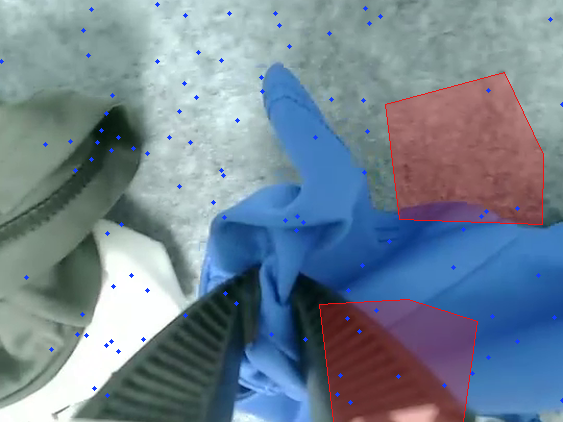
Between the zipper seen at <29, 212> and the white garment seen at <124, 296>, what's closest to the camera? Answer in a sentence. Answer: That would be the zipper.
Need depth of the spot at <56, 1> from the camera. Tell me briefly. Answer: Somewhere near 16.6 cm.
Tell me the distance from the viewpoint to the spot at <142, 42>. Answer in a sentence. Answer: The camera is 17.0 cm from the spot at <142, 42>.
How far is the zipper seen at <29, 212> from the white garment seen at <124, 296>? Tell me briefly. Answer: ~5.0 cm
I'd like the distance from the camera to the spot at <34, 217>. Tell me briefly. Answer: 13.8 cm from the camera.
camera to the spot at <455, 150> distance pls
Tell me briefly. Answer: 18.0 cm or so.
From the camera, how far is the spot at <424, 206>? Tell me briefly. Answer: 18.0 cm.
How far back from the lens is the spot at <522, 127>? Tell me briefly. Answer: About 17.6 cm.
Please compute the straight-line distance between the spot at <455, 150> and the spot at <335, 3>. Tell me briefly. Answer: Roughly 7.1 cm.
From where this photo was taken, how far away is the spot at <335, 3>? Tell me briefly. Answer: Maybe 16.4 cm.
